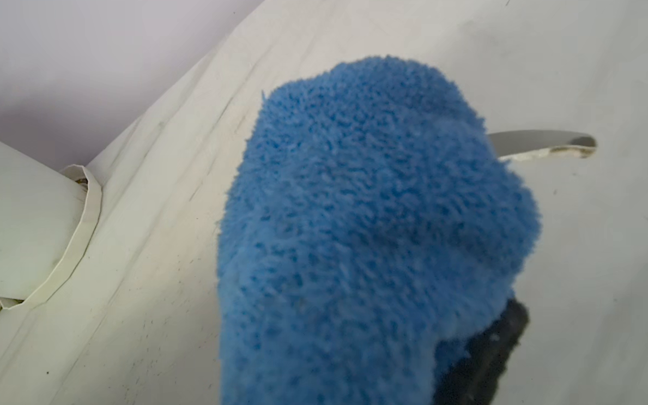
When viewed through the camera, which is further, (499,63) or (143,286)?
(143,286)

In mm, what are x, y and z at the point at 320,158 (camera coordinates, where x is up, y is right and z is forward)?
(8, -1, 72)

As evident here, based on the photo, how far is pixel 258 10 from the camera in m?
0.419

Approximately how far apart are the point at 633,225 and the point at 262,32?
14.06 inches

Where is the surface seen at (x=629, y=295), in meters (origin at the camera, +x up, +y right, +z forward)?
(-0.037, 0.130, 0.164)

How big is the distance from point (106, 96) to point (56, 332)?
10.40 inches

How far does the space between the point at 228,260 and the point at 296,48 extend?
0.320 m

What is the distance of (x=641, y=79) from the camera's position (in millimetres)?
194

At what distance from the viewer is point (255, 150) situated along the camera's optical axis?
86mm

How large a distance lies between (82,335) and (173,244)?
0.121m

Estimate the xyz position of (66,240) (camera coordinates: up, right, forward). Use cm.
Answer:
(-3.7, -27.3, 38.0)

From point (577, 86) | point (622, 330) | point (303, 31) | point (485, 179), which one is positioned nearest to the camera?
point (485, 179)

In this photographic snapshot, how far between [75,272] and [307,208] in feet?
1.388

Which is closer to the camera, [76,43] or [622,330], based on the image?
[622,330]

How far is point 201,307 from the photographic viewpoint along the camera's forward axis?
0.918 feet

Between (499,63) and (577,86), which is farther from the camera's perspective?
(499,63)

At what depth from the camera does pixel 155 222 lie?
0.352m

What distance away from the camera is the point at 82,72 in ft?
1.389

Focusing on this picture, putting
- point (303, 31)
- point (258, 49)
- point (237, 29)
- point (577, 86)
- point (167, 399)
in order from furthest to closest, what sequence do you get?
point (237, 29)
point (258, 49)
point (303, 31)
point (167, 399)
point (577, 86)

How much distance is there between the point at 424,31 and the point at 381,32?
0.125 feet

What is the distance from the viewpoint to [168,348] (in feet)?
0.917

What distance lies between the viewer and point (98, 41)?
0.408m

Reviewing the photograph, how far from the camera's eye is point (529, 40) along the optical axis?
235 millimetres
